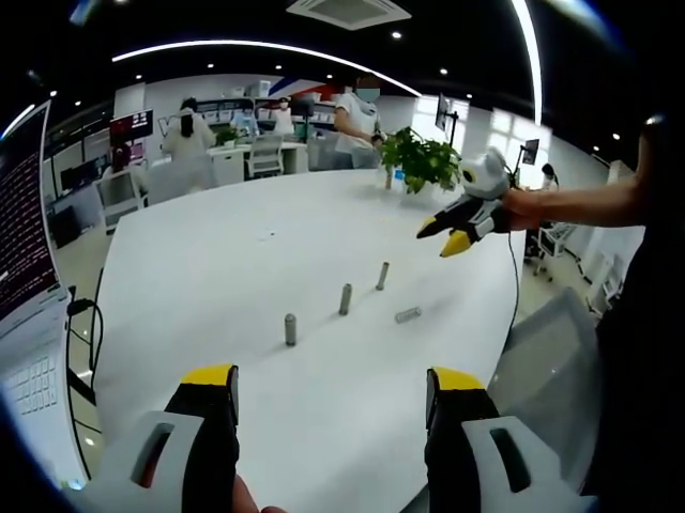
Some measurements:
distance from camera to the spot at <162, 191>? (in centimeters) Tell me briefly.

The distance between the lens and the spot at <162, 191> is 86.5cm.

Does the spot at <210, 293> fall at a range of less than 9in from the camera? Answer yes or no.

no

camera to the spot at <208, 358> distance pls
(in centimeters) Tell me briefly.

The spot at <208, 358> is at a depth of 26.4cm.

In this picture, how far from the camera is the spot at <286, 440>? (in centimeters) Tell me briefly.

The camera is separated from the spot at <286, 440> by 19.3cm.

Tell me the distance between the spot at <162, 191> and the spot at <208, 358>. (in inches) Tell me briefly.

As the crow flies, the spot at <162, 191> to the spot at <208, 358> is 42.2in.

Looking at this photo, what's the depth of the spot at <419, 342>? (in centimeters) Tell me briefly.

The camera is separated from the spot at <419, 342> by 33.0cm.

